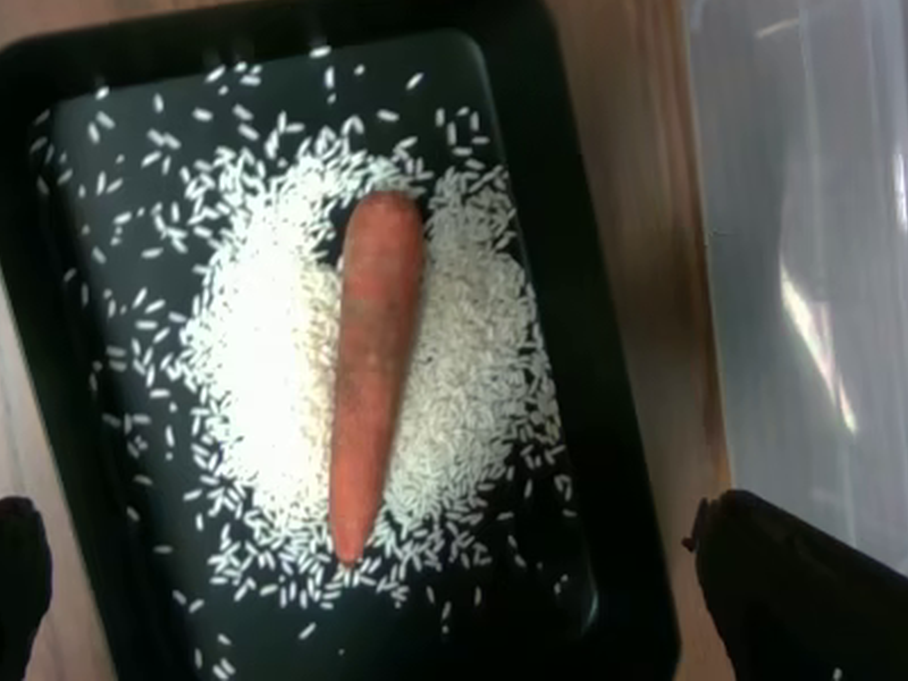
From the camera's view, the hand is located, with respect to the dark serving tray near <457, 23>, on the left.
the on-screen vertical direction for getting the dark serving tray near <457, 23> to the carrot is down
